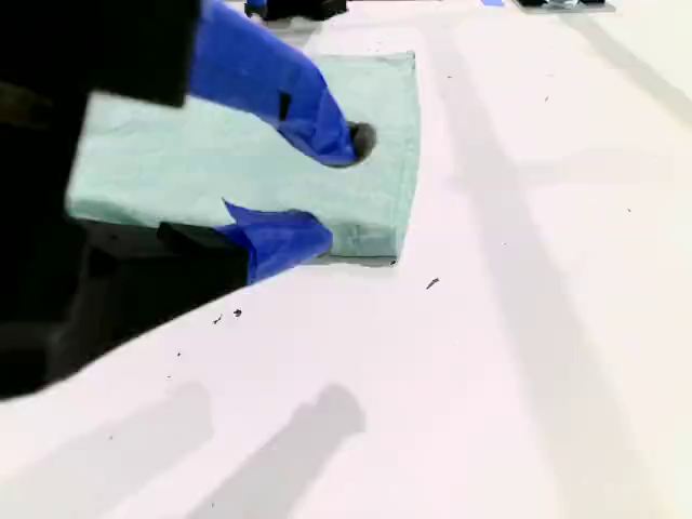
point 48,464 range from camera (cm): 10.7
